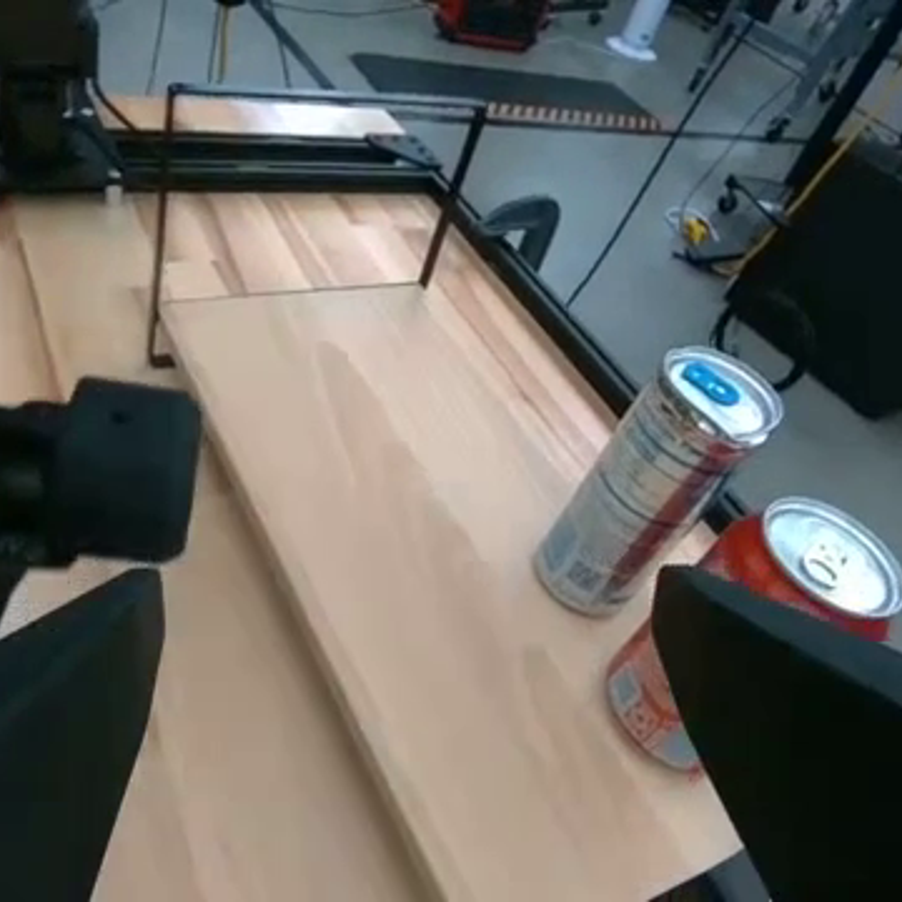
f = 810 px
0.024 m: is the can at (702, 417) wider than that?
Yes
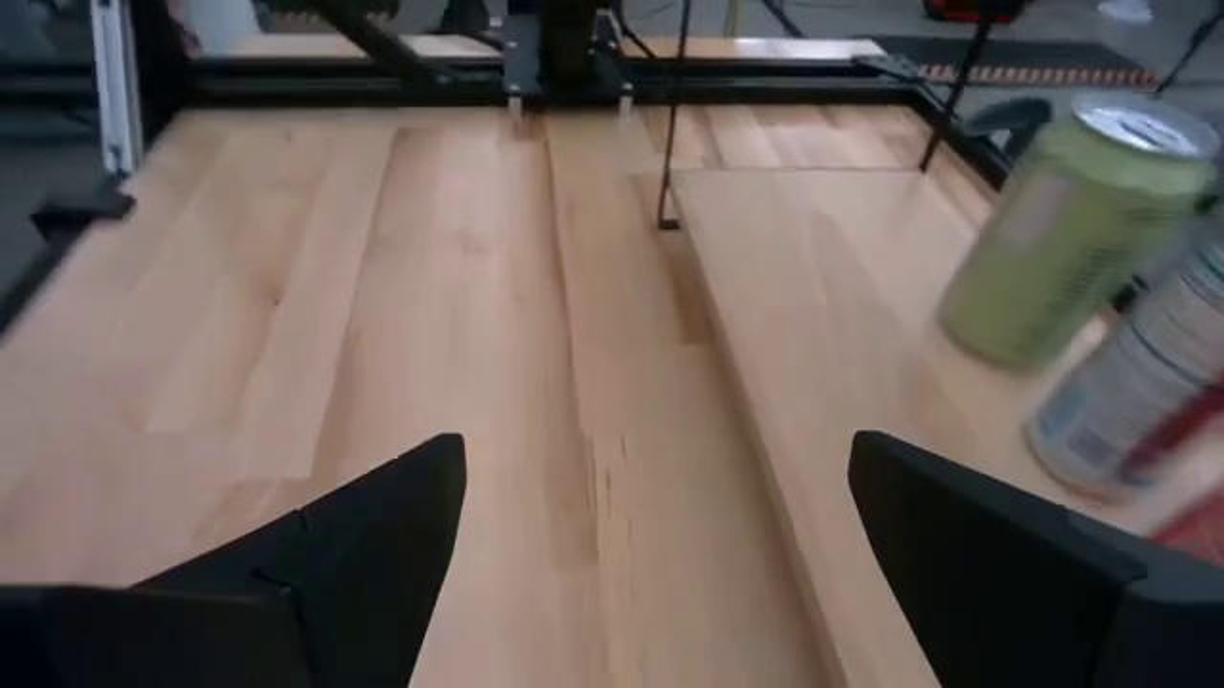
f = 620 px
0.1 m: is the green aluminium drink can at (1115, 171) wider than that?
No
